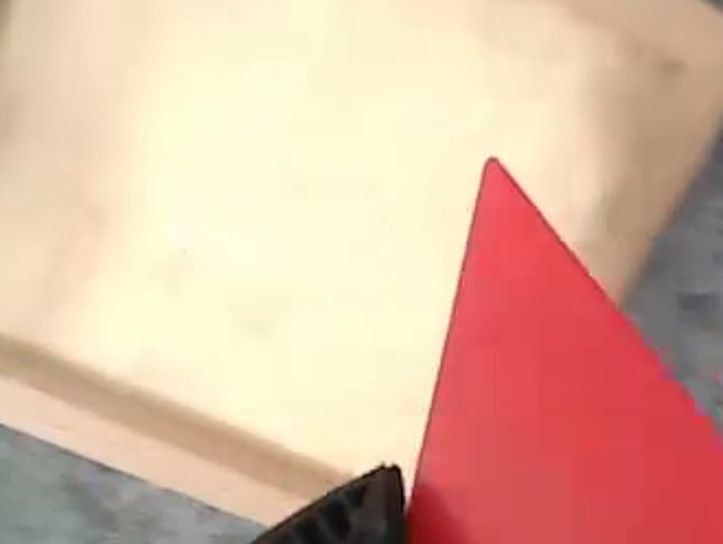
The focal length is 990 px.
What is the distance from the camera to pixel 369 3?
6.63 inches

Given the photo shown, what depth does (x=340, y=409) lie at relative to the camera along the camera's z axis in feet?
0.660

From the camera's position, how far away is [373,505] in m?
0.115

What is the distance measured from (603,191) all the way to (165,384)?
9.5cm

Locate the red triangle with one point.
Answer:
[588, 525]

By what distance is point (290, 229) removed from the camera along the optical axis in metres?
0.187

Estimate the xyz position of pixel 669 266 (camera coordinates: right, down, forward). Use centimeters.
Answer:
(5.7, -0.1, 18.1)

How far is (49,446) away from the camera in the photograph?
0.213 m

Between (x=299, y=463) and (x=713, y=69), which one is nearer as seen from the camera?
(x=713, y=69)

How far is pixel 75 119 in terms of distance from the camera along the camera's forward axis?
0.183 meters

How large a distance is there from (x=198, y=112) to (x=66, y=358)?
5.9cm

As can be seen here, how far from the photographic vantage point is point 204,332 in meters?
0.198

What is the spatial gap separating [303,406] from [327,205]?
4.4 centimetres

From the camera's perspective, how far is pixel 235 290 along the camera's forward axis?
0.635 ft

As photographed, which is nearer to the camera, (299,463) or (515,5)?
(515,5)

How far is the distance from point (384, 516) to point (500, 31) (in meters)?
0.090

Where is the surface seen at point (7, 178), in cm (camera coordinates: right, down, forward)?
(-6.4, -1.7, 18.9)
